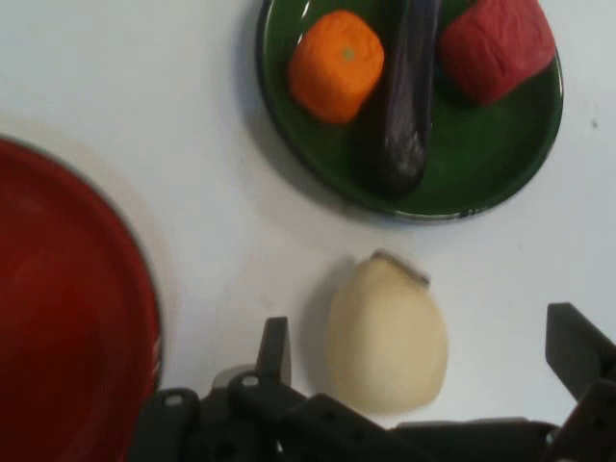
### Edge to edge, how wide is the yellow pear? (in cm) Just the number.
7.1

